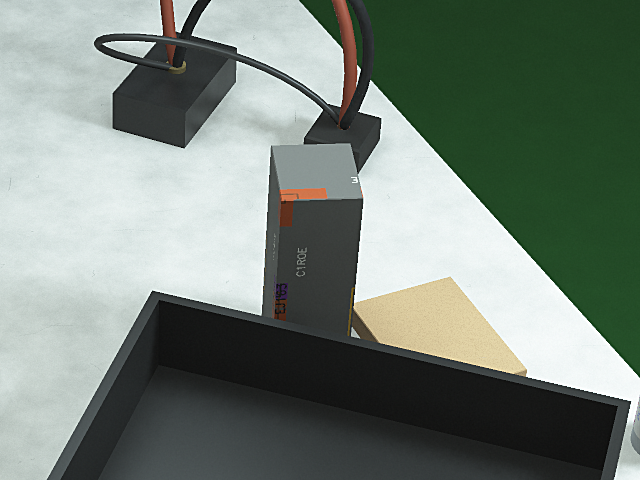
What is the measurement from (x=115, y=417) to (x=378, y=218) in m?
0.389

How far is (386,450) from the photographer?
1.558 metres

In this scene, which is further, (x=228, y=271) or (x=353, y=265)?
(x=228, y=271)

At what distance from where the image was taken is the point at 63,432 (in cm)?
155.6

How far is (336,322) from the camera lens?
62.78 inches

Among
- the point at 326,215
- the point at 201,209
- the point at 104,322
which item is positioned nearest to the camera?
the point at 326,215

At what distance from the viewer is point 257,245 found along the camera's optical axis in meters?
1.761

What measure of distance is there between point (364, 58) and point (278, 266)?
0.282m

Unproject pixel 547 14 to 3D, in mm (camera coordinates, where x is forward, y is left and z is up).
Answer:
(3597, -426, 422)

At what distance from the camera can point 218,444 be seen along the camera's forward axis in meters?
1.552

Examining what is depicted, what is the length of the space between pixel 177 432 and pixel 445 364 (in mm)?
225

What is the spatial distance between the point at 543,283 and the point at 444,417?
8.98 inches

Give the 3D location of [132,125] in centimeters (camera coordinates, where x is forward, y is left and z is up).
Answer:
(187.7, 18.3, 11.2)

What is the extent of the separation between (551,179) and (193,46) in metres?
1.467

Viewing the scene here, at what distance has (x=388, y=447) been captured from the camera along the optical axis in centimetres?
156.1

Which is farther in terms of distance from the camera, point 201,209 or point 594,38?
point 594,38

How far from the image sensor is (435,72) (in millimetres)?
3419

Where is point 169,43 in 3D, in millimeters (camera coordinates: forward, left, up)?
(1808, 142, 185)

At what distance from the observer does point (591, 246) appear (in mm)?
3052

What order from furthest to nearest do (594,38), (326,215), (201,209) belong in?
(594,38) > (201,209) > (326,215)

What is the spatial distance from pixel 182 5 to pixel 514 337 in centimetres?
61.2

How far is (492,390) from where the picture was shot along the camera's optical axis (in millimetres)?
1536

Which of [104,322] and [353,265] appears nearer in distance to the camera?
[353,265]
